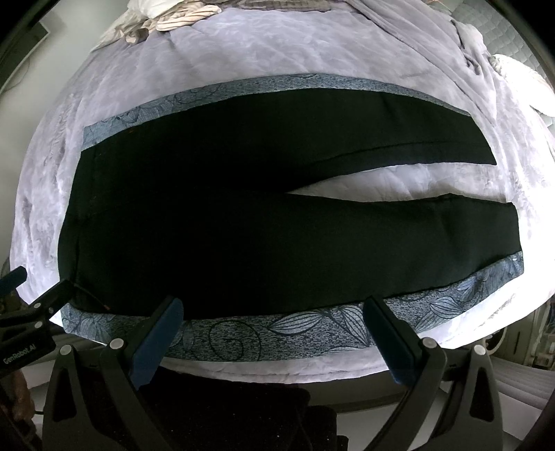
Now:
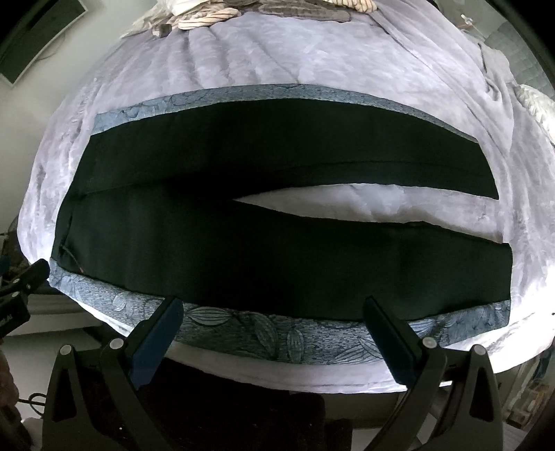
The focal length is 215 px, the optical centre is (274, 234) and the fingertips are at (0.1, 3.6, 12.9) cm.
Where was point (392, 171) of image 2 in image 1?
[416, 151]
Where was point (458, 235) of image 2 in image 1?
[477, 201]
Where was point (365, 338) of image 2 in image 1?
[434, 303]
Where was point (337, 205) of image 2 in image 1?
[383, 188]
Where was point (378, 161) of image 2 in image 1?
[404, 143]
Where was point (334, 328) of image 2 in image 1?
[413, 300]
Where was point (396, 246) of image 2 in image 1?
[440, 217]
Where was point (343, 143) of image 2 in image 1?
[371, 128]
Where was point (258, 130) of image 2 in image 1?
[289, 121]
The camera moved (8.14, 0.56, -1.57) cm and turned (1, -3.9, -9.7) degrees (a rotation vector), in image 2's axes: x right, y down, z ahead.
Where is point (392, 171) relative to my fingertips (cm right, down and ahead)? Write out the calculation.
Match in image 1: (416, 151)
Lens distortion: too large to triangulate
Estimated depth ≈ 24.5 cm
Right of the camera ≈ 15.7 cm
Down from the camera ≈ -8.4 cm
Offset = (right, down, depth) - fingertips = (15.7, -8.4, 24.5) - (0.1, 3.6, 12.9) = (15.6, -12.0, 11.6) cm
Between the fingers? no
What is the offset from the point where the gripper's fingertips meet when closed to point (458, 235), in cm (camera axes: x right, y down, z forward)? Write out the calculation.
Match in image 1: (477, 201)
Lens distortion: too large to triangulate
Estimated depth ≈ 19.7 cm
Right of the camera ≈ 23.4 cm
Down from the camera ≈ 0.1 cm
Offset = (right, down, depth) - fingertips = (23.4, 0.1, 19.7) - (0.1, 3.6, 12.9) = (23.3, -3.5, 6.8) cm
Between the fingers? no
